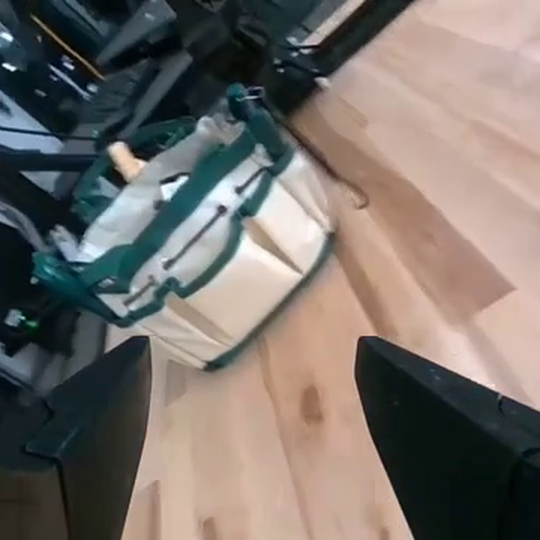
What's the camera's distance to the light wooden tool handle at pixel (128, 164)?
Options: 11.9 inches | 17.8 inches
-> 17.8 inches
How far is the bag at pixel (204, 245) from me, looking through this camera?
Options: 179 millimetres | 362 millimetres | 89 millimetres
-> 362 millimetres
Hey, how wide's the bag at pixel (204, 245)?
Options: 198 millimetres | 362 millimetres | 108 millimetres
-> 198 millimetres
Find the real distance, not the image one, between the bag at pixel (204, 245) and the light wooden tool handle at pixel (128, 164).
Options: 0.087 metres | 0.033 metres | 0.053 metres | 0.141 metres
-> 0.141 metres
